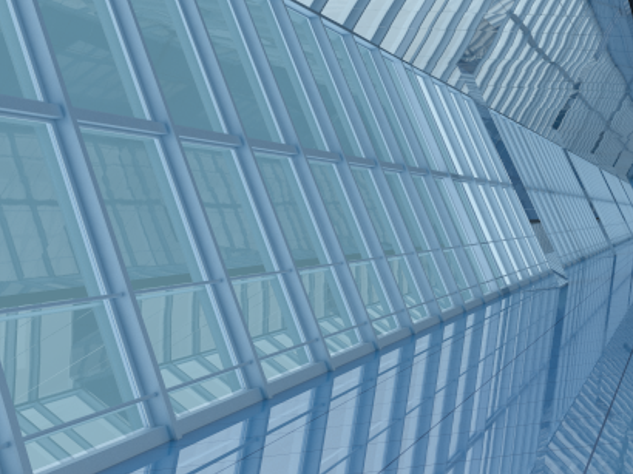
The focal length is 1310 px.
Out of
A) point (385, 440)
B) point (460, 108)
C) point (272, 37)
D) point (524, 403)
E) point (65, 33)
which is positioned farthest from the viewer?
point (65, 33)

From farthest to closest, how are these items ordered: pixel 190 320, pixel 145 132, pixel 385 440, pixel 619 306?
pixel 190 320
pixel 619 306
pixel 145 132
pixel 385 440

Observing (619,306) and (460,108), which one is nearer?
(619,306)

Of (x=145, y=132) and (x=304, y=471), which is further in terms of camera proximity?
(x=145, y=132)

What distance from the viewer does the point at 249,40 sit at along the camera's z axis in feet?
51.4

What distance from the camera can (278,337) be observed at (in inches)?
1107

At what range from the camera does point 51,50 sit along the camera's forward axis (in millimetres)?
9770

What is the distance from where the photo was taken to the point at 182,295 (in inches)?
1175

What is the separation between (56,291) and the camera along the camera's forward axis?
3368 centimetres

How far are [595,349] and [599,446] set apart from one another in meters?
5.00

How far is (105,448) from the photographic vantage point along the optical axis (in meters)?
8.67

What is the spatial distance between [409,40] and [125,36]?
36.0 feet

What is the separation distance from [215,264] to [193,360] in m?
18.3

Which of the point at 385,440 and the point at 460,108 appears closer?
the point at 385,440

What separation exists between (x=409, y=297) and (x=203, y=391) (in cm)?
479

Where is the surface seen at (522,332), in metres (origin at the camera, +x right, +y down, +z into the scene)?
(2.17, 0.96, 14.60)

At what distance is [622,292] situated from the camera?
19.8m

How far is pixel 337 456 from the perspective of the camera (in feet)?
24.6

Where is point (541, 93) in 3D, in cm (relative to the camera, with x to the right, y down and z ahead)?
(525, -320, 3110)

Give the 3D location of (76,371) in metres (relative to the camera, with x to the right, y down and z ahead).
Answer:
(-5.43, 2.79, 33.13)

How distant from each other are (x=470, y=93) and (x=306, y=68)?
8558 mm

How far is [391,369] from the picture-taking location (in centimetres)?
1242

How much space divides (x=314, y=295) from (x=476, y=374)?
17.3 meters
